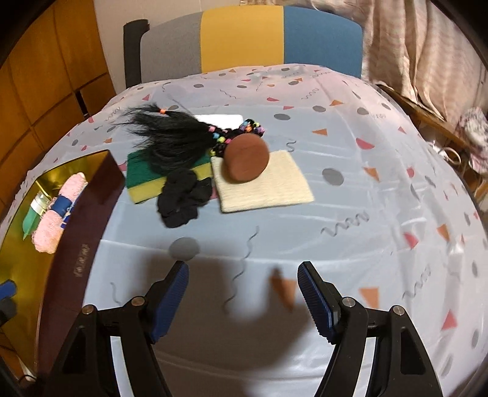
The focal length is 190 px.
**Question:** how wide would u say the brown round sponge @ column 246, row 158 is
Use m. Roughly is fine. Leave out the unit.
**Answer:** 0.05

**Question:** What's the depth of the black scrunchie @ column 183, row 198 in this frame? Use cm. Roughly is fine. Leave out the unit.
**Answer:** 17

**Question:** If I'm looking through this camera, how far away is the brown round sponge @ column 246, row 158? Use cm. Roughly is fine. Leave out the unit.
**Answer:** 17

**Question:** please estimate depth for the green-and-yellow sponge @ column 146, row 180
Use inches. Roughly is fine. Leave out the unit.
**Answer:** 7

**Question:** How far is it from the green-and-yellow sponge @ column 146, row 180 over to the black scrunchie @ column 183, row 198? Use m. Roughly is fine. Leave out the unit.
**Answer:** 0.06

